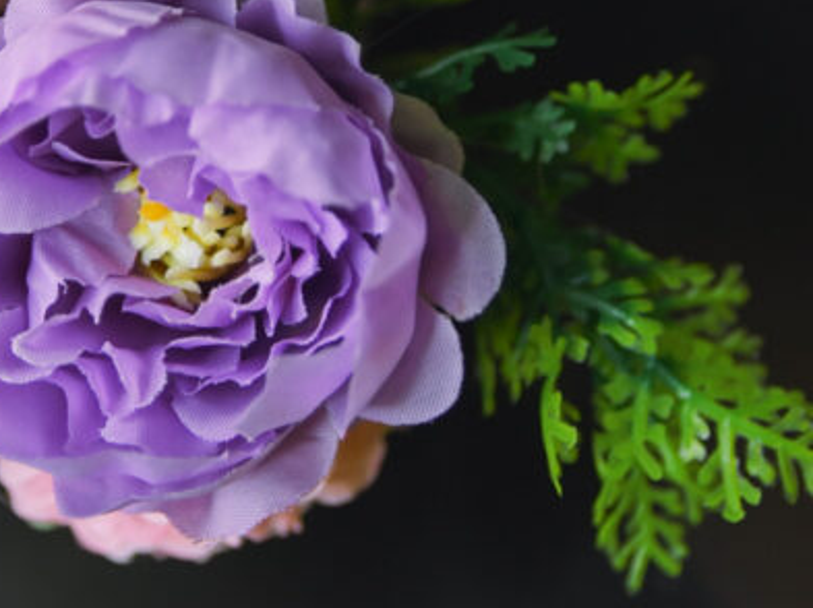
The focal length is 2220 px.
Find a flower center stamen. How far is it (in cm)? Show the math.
Position in the image: (189, 238)
Edges: (133, 224), (249, 255)
Size in pixels = √((249 - 133)² + (255 - 224)²) = 120 px
Real size ≈ 1.5 cm
Depth = focal length · real size / size in pixels = 2220 · 1.5 / 120 = 27.8 cm
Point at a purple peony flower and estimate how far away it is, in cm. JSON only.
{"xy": [176, 236], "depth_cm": 27.1}
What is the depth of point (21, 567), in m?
0.393
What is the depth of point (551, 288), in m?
0.297
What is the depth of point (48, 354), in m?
0.262
